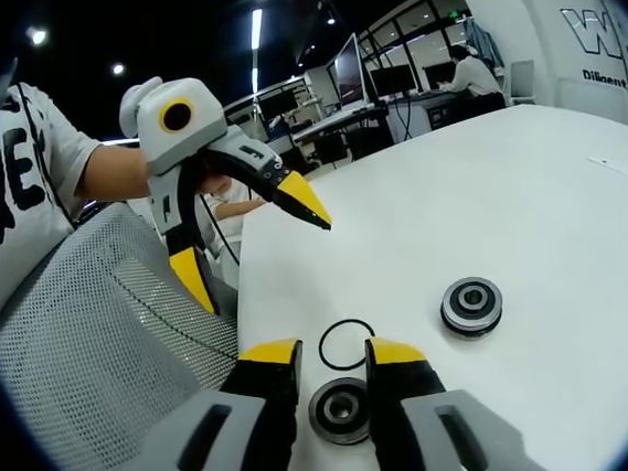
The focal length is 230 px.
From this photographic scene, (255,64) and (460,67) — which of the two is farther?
(255,64)

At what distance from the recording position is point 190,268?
13.5 centimetres

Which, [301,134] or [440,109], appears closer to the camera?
[301,134]

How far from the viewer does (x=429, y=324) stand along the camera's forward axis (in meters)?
0.139

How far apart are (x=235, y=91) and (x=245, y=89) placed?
0.769 ft

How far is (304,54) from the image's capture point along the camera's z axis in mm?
721

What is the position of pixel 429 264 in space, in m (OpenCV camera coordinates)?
(0.100, 0.025, 0.185)

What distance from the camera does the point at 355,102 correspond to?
0.657 metres

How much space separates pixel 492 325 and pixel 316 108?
13.663 feet

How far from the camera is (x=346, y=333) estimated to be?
164 mm

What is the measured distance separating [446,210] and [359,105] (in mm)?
546

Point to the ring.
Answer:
(320, 349)

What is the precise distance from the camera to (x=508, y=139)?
0.334m

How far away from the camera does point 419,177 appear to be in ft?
1.119

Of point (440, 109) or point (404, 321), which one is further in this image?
point (440, 109)

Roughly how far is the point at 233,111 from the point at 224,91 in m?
0.548

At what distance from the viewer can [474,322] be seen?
0.107 metres

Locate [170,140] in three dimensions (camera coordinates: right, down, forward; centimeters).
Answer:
(-11.0, -7.1, 14.4)
